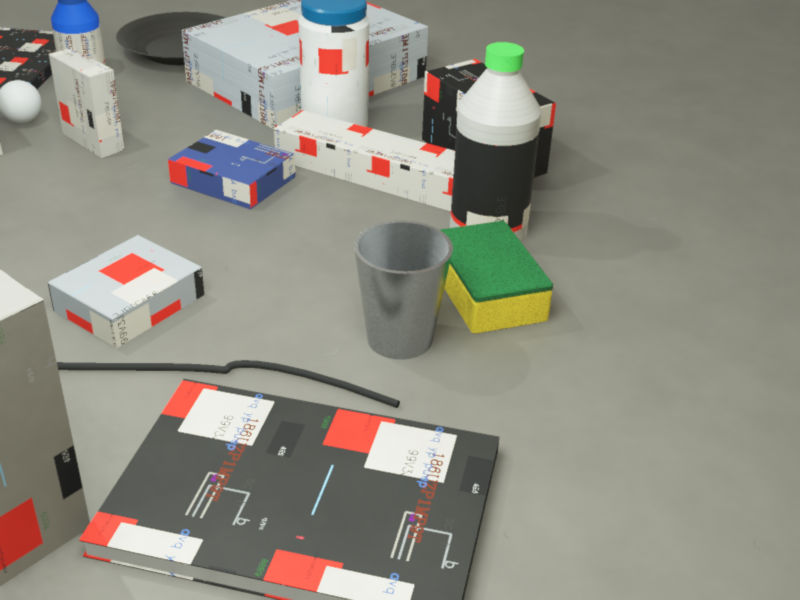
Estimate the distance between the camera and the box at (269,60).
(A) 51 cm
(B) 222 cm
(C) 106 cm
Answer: C
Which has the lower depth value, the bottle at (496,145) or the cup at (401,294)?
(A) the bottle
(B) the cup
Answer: B
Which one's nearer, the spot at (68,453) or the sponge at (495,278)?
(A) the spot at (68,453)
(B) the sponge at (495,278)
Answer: A
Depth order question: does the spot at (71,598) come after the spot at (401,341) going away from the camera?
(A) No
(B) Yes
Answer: A
